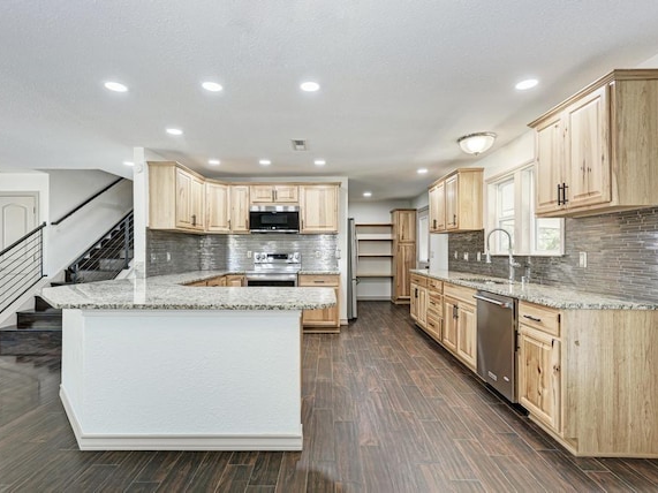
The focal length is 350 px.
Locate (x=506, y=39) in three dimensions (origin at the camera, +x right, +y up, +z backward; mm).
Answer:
(1000, 1166, -1997)

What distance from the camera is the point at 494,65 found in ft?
7.50

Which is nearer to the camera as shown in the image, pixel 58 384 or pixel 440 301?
pixel 58 384

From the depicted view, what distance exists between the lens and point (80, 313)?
2.31 m

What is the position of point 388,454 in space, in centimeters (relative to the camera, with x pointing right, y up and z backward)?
(36, -126, -213)

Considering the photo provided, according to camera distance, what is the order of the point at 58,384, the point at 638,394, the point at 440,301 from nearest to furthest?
the point at 638,394, the point at 58,384, the point at 440,301

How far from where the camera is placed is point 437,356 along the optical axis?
407 centimetres

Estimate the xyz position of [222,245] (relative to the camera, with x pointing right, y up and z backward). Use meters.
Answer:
(-1.76, 0.01, -5.82)

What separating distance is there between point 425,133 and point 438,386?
247cm

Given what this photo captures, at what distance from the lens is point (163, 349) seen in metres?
2.19

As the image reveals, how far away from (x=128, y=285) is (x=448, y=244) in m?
4.54

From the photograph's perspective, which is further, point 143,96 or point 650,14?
point 143,96

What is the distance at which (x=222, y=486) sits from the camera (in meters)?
1.84

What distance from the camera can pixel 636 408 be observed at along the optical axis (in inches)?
83.8

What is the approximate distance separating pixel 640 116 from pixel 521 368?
5.92 feet

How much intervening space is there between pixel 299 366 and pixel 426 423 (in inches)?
42.0

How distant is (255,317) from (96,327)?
39.7 inches

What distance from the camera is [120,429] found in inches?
86.1

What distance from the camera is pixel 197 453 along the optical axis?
7.05 ft

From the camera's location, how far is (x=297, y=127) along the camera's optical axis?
3.42 m

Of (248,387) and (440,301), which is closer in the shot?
(248,387)

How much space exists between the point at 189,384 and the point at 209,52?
2030 mm

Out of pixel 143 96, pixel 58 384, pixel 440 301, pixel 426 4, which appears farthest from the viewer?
pixel 440 301
